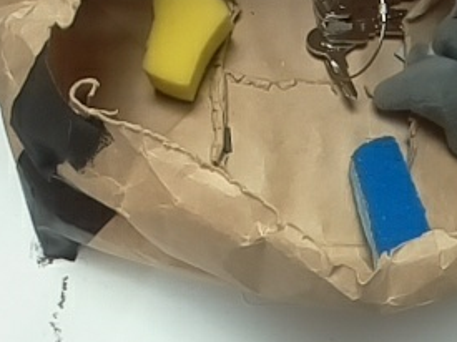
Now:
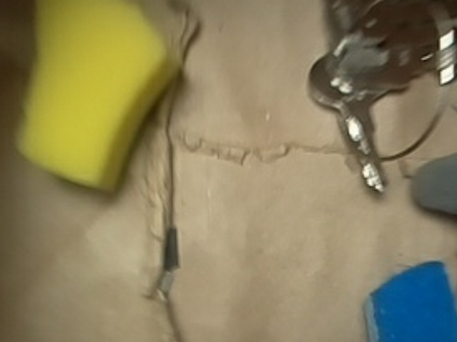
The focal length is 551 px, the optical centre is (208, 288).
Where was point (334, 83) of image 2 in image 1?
[323, 44]
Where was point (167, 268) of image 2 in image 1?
[224, 150]
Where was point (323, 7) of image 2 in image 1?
[313, 0]
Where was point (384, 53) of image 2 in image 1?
[351, 24]
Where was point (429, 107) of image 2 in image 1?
[380, 55]
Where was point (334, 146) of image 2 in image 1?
[324, 80]
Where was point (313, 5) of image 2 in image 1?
[307, 0]
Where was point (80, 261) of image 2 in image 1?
[169, 148]
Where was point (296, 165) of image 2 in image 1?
[301, 90]
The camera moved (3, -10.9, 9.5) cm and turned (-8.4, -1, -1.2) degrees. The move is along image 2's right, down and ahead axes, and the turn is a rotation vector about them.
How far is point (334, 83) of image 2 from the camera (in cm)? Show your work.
Same point in image 1: (323, 44)
Lens distortion: too large to triangulate
Depth by eye ≈ 18.1 cm
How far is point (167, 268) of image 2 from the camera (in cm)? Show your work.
Same point in image 1: (224, 150)
Lens distortion: small
Without the rotation = (224, 150) rotated by (8.4, 1, 1.2) degrees = (239, 61)
Disparity in y = 61 − 268 = -207 px
Pixels from centre = 61 − 288 = -227 px
Depth = (focal length × move down − pixels from centre × move ahead) / disparity = (551 × (-10.9) − (-227) × 9.5) / (-207) = (-6005.9 − (-2156.5)) / (-207) = -3849.4 / (-207) = 18.6 cm
